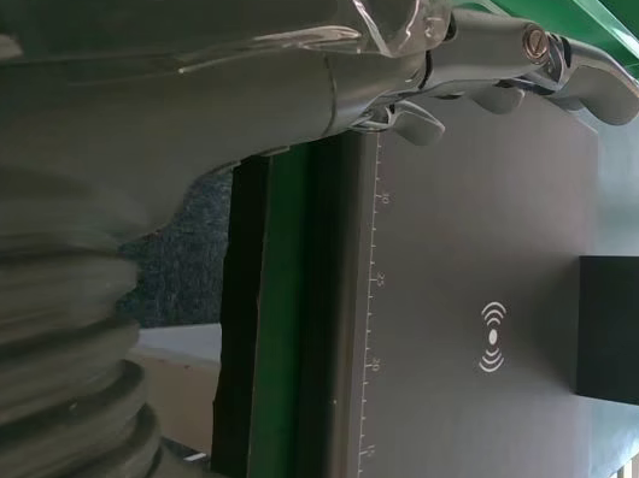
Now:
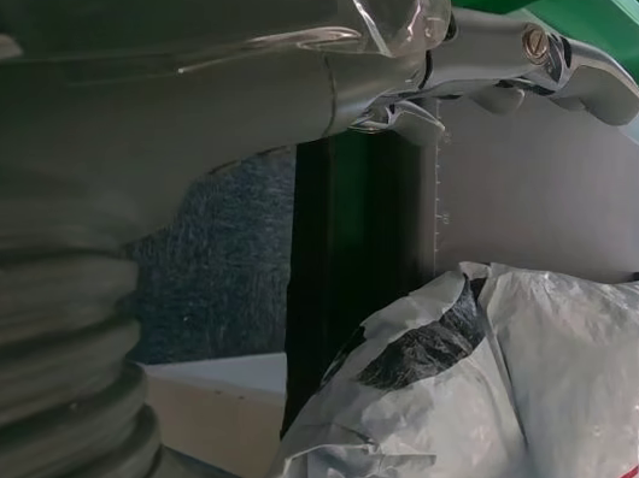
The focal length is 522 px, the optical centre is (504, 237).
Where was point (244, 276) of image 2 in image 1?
[198, 244]
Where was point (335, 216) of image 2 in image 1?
[274, 191]
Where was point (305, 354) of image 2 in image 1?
[240, 327]
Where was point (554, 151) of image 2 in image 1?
[504, 134]
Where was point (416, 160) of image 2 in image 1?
[357, 140]
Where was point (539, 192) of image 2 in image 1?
[486, 174]
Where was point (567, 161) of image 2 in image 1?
[517, 145]
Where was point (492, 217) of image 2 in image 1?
[436, 198]
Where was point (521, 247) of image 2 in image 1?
[465, 228]
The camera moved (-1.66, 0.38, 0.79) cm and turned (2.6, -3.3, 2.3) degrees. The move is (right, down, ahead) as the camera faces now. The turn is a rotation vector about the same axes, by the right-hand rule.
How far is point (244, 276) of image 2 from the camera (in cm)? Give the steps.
Same point in image 1: (198, 244)
Lens distortion: small
Without the rotation = (198, 244) rotated by (-2.6, 3.3, -2.3) degrees = (237, 278)
Disparity in x = 237 − 244 = -7 px, too small to triangulate
Depth by eye ≈ 91.7 cm
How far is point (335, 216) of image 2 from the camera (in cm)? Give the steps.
Same point in image 1: (274, 191)
Lens distortion: small
Without the rotation = (274, 191) rotated by (-2.6, 3.3, -2.3) degrees = (308, 224)
Disparity in x = 308 − 335 = -27 px
Pixels from centre = 308 − 504 = -196 px
Depth = (focal length × move right − pixels from centre × move ahead) ÷ disparity = (522 × (-1.66) − (-196) × 0.79) ÷ (-27) = (-866.52 − (-154.84)) ÷ (-27) = -711.68 ÷ (-27) = 26.4 cm
